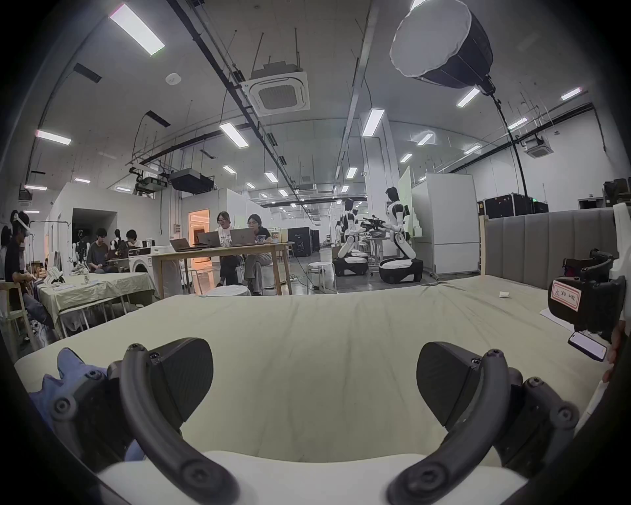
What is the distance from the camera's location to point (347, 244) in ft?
12.08

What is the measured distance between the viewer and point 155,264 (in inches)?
69.50

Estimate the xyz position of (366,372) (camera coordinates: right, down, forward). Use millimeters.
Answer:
(101, 242, 321)

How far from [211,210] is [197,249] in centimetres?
562.9

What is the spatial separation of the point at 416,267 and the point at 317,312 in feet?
8.01

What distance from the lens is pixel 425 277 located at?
2803 millimetres

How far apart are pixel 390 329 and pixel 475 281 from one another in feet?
2.33

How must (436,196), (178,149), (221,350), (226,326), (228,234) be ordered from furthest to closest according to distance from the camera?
(178,149), (436,196), (228,234), (226,326), (221,350)

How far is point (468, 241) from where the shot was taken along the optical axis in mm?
2516

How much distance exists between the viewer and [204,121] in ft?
13.99

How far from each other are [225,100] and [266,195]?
5.52 m

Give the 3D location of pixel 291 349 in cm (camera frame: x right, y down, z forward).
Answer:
(-6.4, 24.6, 43.4)

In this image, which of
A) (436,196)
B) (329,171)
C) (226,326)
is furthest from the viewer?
(329,171)

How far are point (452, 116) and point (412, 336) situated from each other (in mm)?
7821

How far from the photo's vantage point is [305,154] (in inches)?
308.67

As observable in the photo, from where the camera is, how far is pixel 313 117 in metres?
5.25

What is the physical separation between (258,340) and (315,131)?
739.9 centimetres

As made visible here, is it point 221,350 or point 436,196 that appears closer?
point 221,350

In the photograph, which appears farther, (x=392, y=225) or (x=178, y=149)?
(x=178, y=149)

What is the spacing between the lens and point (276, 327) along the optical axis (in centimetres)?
56.7

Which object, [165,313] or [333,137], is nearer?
[165,313]

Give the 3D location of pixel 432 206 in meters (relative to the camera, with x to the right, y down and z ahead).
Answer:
(1.894, -0.750, 2.624)

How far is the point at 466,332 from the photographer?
0.37 m
